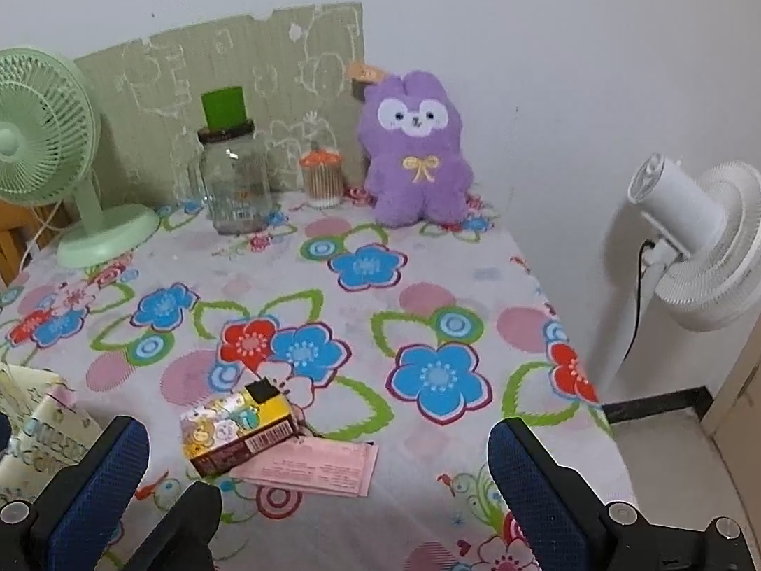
how big is the pink paper slip lengthwise
0.078 meters.
Estimate the camera's range to the purple plush toy.
0.489 meters.
